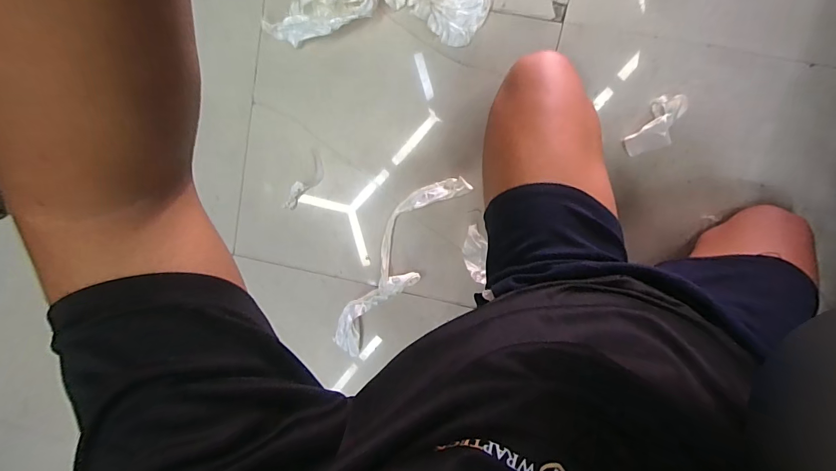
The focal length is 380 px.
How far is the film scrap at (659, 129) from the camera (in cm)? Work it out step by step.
Opposite edges: (682, 94), (634, 156)
Actual size ≈ 15.3 cm
Size in pixels = √((682 − 634)² + (156 − 94)²) = 78 px
Depth = focal length × actual size ÷ size in pixels = 380 × 15.3 ÷ 78 = 74.5 cm
